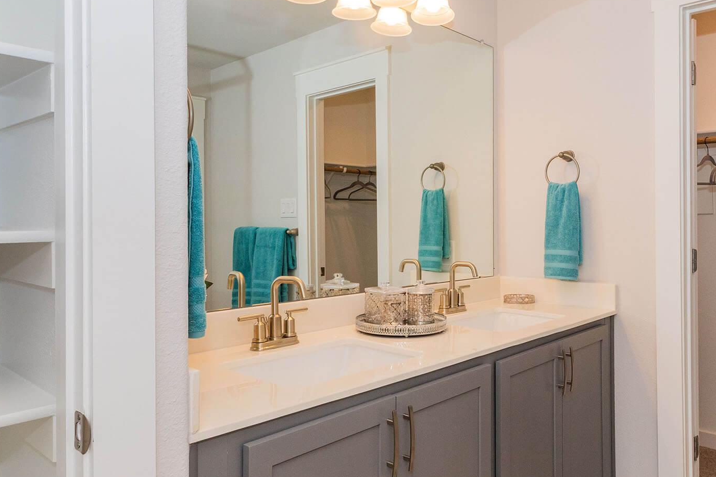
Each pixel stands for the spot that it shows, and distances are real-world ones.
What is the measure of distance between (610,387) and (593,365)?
21 centimetres

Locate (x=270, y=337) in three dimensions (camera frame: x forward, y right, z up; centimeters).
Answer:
(178, -24, -29)

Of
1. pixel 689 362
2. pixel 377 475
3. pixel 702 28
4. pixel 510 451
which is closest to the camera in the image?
pixel 377 475

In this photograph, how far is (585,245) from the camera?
240 cm

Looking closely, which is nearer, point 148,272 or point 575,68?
point 148,272

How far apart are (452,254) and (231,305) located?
3.38 feet

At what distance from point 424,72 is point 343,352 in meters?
1.16

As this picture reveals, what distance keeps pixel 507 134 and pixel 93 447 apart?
2.12 meters

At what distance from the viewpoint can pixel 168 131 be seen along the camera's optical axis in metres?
1.14

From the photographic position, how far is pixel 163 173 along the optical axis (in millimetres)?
1127

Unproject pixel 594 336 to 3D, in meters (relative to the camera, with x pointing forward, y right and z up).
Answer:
(2.18, 0.89, -0.37)

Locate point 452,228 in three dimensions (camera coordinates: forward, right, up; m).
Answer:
(2.47, 0.40, 0.04)

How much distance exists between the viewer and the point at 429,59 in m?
2.37

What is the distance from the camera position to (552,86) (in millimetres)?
2485

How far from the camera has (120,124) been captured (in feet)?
3.47

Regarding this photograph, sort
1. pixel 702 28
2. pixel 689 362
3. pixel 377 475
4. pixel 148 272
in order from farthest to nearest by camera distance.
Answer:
pixel 702 28, pixel 689 362, pixel 377 475, pixel 148 272

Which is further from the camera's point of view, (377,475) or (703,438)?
(703,438)

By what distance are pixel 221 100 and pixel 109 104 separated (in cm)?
74

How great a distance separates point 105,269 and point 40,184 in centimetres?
26

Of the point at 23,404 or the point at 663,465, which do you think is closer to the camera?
the point at 23,404

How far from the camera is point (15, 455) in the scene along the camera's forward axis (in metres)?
1.31

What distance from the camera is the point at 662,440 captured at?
7.16 ft

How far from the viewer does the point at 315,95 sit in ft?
6.56
